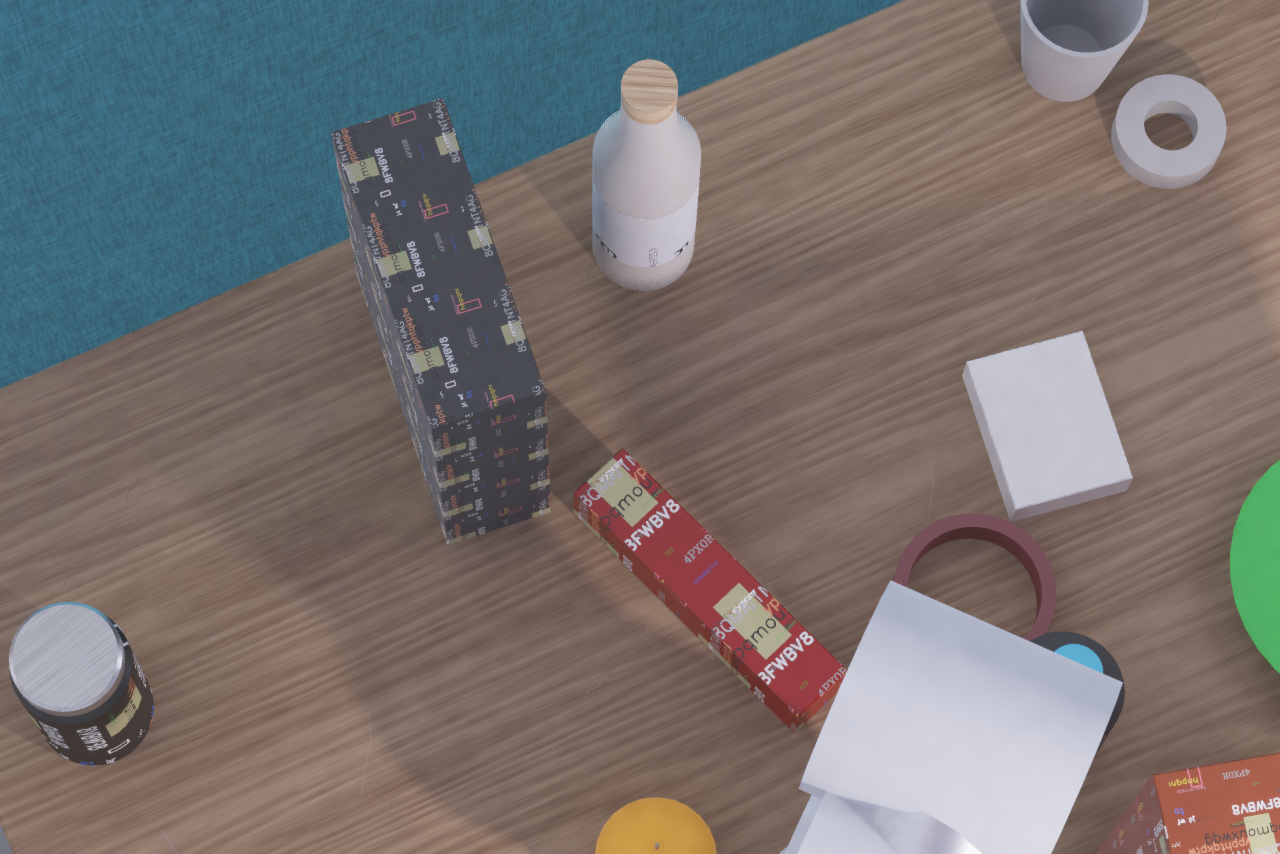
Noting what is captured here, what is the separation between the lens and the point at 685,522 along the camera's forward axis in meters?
1.96

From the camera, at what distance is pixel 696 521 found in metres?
1.97

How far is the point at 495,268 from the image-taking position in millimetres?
1822

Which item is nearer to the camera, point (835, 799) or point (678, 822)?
point (835, 799)

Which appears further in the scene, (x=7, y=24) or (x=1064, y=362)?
(x=7, y=24)

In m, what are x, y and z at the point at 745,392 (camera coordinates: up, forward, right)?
(0.020, 2.033, 0.061)

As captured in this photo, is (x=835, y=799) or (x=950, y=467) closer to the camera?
(x=835, y=799)

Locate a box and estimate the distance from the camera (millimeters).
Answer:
(445, 320), 1813 millimeters

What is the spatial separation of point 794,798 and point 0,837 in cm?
110.8

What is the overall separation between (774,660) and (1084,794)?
0.19 metres

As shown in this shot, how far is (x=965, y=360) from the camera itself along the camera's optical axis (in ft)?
6.70

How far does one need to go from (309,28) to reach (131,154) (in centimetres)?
17.9

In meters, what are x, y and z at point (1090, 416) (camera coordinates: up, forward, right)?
(0.006, 2.003, 0.258)

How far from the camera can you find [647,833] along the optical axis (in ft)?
6.20

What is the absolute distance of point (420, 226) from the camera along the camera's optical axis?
6.000 ft

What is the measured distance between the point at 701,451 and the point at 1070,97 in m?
0.31

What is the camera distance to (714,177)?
207.4 cm

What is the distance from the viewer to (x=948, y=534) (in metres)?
1.99
